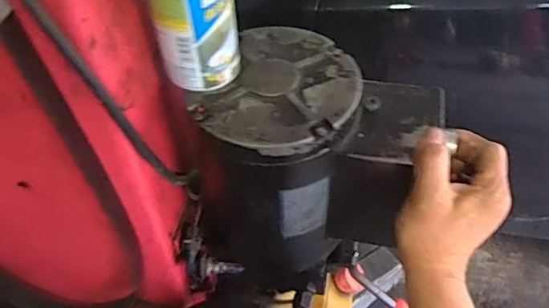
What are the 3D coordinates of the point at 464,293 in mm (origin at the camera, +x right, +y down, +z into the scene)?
(151, 111, 413)

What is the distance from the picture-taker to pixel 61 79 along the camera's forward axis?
1.264ft

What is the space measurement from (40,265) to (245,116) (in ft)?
1.188

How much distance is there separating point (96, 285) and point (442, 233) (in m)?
0.429

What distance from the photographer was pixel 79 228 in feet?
1.855

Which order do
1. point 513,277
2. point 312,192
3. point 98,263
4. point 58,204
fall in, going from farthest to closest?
point 513,277, point 98,263, point 58,204, point 312,192

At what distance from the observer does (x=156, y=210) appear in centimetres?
51.7

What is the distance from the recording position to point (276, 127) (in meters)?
0.422

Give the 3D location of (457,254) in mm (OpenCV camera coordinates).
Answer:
(149, 82, 423)

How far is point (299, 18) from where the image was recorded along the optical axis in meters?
1.215

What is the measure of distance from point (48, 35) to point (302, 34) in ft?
0.762

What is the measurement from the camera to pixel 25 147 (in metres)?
0.468

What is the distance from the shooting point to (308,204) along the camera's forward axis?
476mm

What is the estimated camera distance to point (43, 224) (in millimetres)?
569

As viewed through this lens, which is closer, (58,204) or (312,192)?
(312,192)

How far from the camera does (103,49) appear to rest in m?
0.376

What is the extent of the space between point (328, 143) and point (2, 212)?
37.0 centimetres

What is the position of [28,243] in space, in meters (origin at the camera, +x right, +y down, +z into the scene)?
(-0.284, 0.103, 0.597)

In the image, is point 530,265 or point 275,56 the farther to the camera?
point 530,265

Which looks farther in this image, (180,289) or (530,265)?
(530,265)

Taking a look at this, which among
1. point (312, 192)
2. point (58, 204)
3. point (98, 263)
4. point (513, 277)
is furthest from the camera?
point (513, 277)

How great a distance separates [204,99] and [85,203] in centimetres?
17.6

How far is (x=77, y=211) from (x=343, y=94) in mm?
303
